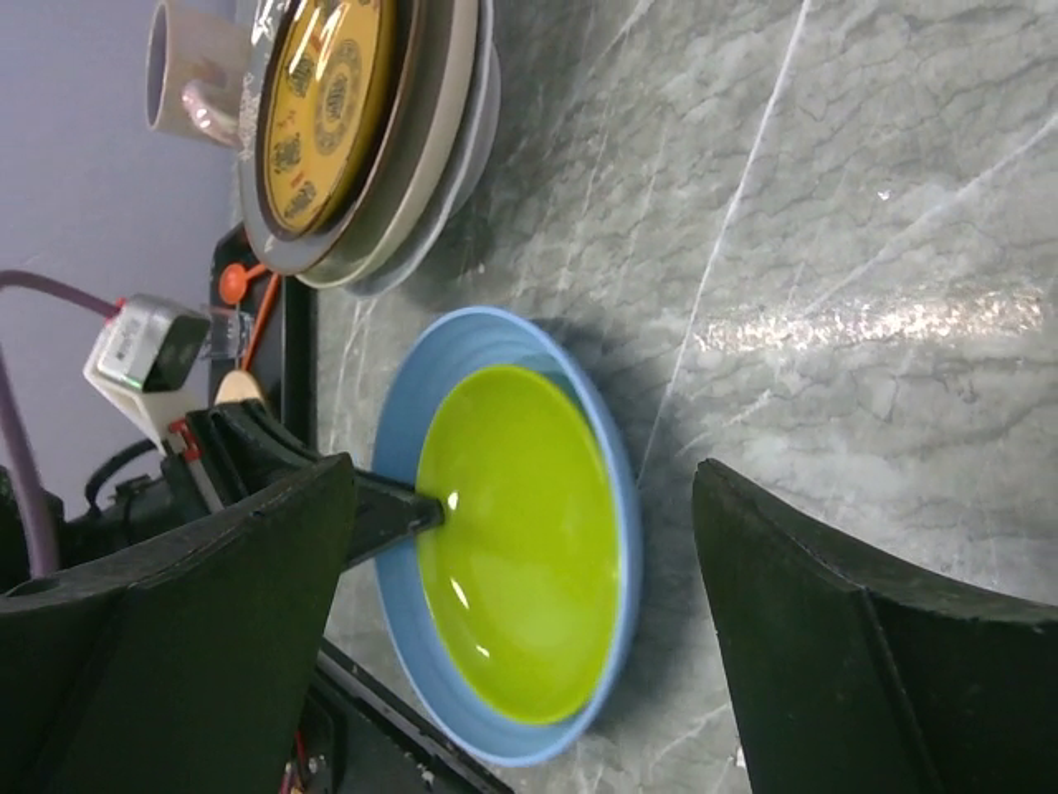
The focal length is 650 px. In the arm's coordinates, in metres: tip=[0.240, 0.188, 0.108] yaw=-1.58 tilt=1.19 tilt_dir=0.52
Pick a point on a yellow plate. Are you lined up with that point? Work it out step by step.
Yellow plate: at (333, 62)
Going straight down, the gripper lands at: (769, 461)
Offset right in the picture ≈ -0.190 m
Offset up in the picture ≈ 0.194 m
Picture right, in the arm's axes = (cos(yaw), sin(yaw)) = (cos(-1.58), sin(-1.58)) = (-0.009, -1.000)
Picture up, in the arm's axes = (-sin(yaw), cos(yaw)) = (1.000, -0.009)
Move = offset right × picture right + offset up × picture up = -0.190 × (-0.009, -1.000) + 0.194 × (1.000, -0.009) = (0.196, 0.188) m
New position = tip + move = (0.240, 0.188) + (0.196, 0.188) = (0.436, 0.376) m
Length of the move = √(0.196² + 0.188²) = 0.272 m
Lined up (within 0.02 m)? 0.272 ≥ 0.02, so no
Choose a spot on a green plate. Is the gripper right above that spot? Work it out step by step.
Green plate: at (519, 563)
Going straight down, the gripper lands at: (769, 461)
Offset right in the picture ≈ -0.133 m
Offset up in the picture ≈ -0.053 m
Picture right, in the arm's axes = (cos(yaw), sin(yaw)) = (cos(-1.58), sin(-1.58)) = (-0.009, -1.000)
Picture up, in the arm's axes = (-sin(yaw), cos(yaw)) = (1.000, -0.009)
Move = offset right × picture right + offset up × picture up = -0.133 × (-0.009, -1.000) + (-0.053) × (1.000, -0.009) = (-0.052, 0.133) m
New position = tip + move = (0.240, 0.188) + (-0.052, 0.133) = (0.188, 0.321) m
Length of the move = √((-0.052)² + 0.133²) = 0.143 m
Lined up (within 0.02 m)? 0.143 ≥ 0.02, so no
